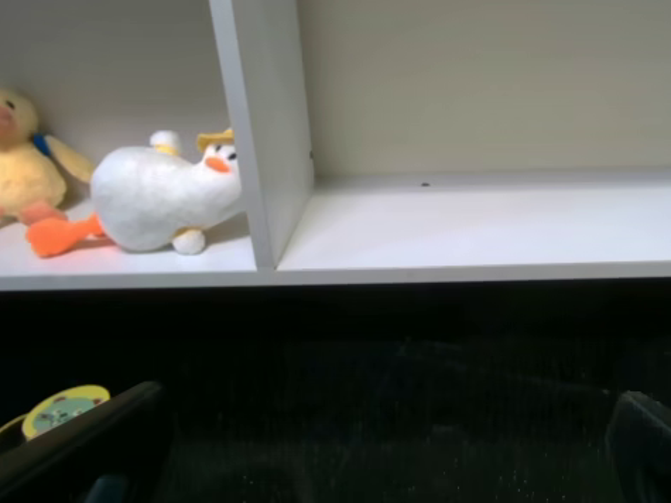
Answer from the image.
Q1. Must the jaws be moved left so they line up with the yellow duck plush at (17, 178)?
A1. Yep

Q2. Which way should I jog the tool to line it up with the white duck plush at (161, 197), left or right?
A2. Left

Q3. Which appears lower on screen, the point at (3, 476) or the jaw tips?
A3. The point at (3, 476)

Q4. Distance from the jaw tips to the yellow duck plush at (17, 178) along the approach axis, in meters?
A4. Approx. 0.288 meters

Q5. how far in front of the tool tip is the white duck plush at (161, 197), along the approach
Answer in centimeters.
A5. Approx. 23.4 centimeters

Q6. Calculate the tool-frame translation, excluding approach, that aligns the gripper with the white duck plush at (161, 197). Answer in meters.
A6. 0.169 meters left, 0.047 meters down

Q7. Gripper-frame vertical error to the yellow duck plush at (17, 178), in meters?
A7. 0.053 meters down

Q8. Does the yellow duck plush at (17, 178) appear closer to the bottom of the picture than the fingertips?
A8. Nope

